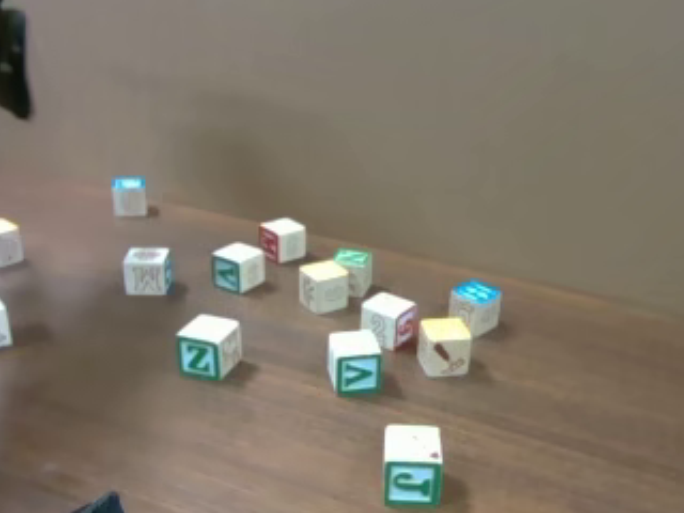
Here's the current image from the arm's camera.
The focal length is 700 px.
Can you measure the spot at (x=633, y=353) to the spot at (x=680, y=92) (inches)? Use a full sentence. From the spot at (x=633, y=353) to the spot at (x=680, y=92) it is 8.3 inches.
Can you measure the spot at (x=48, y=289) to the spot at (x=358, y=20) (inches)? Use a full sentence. From the spot at (x=48, y=289) to the spot at (x=358, y=20) it is 13.3 inches.
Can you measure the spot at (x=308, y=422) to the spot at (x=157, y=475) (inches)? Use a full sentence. From the spot at (x=308, y=422) to the spot at (x=157, y=475) it is 3.5 inches.
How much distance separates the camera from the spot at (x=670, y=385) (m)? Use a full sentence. Seen from the camera, the spot at (x=670, y=385) lies at a depth of 0.464 meters.
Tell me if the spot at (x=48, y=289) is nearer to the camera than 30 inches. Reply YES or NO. YES
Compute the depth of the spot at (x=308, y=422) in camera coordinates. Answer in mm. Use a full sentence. From the viewpoint of this photo, the spot at (x=308, y=422) is 426 millimeters away.
